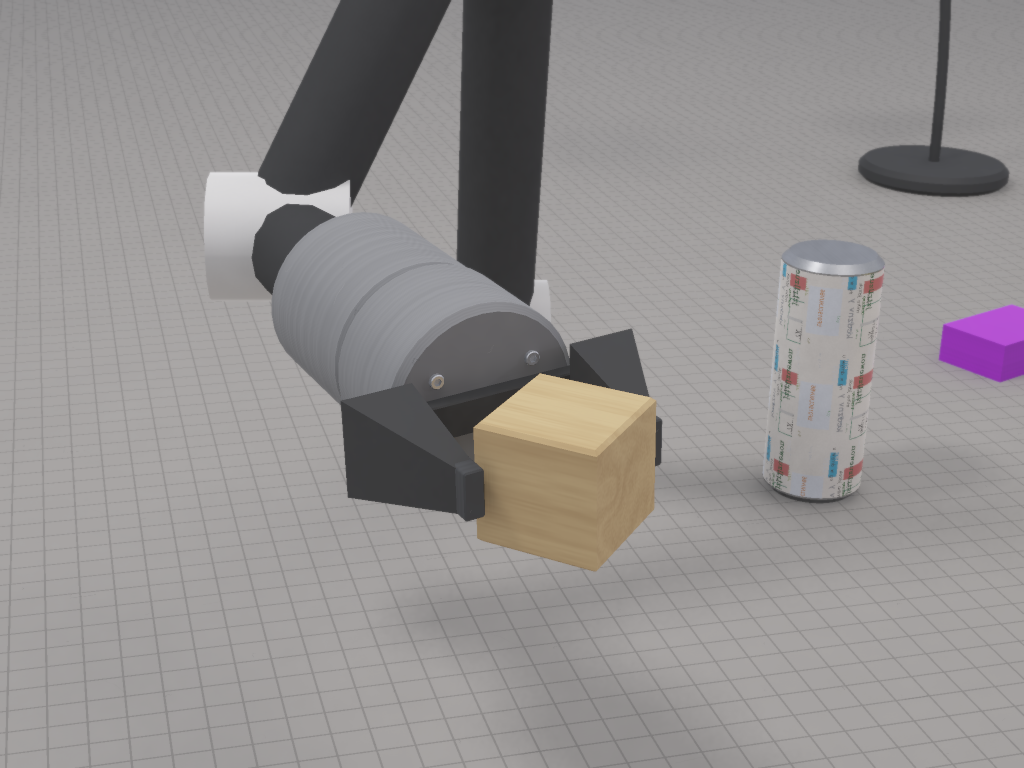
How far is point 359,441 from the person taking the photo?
0.48 meters

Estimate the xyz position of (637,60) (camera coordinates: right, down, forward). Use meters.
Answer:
(0.161, -0.416, 2.080)

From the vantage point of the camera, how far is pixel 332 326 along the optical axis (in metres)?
0.54

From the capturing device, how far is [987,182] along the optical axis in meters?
1.48

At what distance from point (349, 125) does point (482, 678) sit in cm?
24.3

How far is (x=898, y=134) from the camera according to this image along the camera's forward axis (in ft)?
5.62

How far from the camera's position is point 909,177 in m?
1.48

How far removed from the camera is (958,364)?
3.497 ft

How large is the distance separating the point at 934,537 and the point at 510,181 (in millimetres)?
289

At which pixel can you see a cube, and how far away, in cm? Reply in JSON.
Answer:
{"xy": [566, 470], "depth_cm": 45.0}

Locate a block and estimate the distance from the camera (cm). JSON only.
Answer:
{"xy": [987, 343], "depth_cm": 104.4}

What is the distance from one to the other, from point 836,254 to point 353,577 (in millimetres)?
298

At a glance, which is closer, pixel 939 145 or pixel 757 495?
pixel 757 495

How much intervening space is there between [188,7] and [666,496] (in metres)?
1.74

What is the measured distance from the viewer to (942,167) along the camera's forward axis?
4.935ft

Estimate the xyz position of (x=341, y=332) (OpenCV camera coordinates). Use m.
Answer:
(-0.056, -0.017, 0.534)

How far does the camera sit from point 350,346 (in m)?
0.53

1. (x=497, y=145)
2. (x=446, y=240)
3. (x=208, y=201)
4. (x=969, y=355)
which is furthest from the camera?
(x=446, y=240)

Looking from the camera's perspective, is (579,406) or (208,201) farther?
(208,201)
